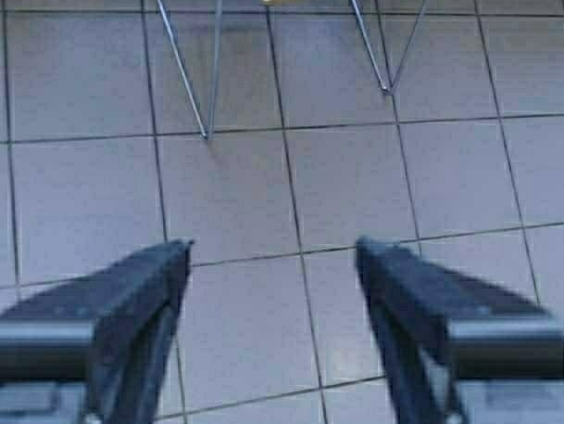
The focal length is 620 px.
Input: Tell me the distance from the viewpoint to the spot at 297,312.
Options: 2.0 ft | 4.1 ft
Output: 4.1 ft
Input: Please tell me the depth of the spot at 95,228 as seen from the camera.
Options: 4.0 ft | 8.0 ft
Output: 4.0 ft
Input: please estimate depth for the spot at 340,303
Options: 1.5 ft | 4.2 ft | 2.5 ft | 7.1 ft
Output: 4.2 ft
